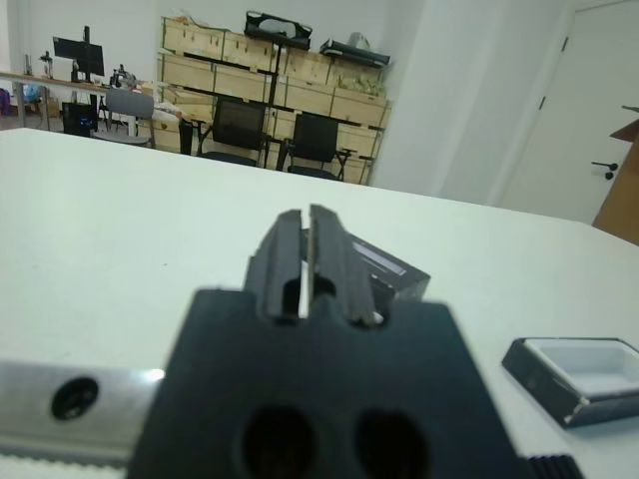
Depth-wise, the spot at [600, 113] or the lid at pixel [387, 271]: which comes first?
The lid at pixel [387, 271].
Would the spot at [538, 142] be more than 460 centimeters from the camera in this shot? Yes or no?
No
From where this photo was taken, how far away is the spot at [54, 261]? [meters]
That's 0.209 meters.
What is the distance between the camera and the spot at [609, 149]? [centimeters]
It's roughly 180.1 centimeters from the lens.
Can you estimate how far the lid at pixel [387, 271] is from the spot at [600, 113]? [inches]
Roughly 104.6 inches in a straight line.
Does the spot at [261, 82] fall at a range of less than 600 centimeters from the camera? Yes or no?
Yes
